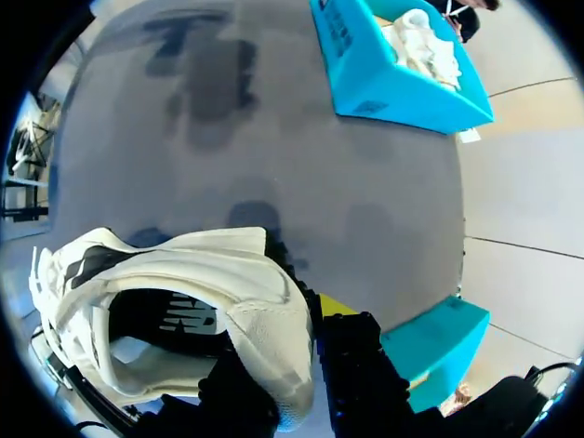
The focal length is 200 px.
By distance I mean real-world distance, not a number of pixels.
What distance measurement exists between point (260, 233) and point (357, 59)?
0.769ft

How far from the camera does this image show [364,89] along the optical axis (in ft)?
0.614

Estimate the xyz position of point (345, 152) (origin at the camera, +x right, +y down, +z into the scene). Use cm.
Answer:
(7.8, -10.0, 27.1)

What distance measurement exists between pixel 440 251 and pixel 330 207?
0.282 meters

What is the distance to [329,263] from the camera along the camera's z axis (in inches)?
10.94

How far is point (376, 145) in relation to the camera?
0.280 m

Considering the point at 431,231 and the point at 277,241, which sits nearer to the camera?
the point at 277,241

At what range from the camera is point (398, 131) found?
11.33 inches

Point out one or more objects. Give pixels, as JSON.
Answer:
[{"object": "shoe", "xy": [172, 292]}]

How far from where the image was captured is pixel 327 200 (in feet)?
0.888

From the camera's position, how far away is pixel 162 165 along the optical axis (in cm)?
22.3

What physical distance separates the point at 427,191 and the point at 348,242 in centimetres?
19.9

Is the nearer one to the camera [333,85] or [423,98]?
[423,98]

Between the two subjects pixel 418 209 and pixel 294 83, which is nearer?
pixel 294 83

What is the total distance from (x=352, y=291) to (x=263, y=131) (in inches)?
10.88

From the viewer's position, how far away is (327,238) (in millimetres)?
275

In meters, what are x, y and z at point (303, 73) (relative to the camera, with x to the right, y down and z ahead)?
(0.014, -0.231, 0.250)

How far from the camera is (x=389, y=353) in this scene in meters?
0.254
